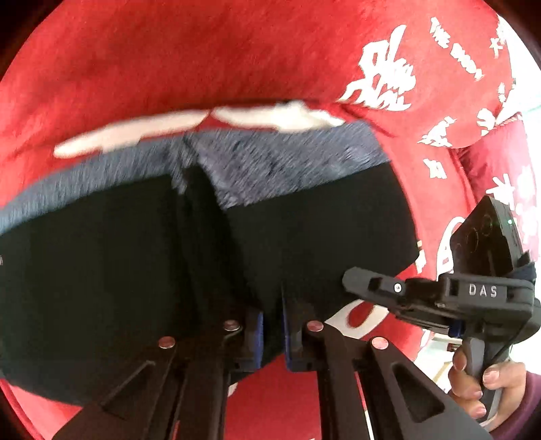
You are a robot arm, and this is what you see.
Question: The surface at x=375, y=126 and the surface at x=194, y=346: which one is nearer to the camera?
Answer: The surface at x=194, y=346

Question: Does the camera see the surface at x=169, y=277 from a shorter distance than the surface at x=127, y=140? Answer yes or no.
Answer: Yes

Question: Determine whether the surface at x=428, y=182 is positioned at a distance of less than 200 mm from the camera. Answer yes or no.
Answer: No

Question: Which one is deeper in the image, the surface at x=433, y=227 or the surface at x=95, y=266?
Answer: The surface at x=433, y=227

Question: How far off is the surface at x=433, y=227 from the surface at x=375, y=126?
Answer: 235 mm

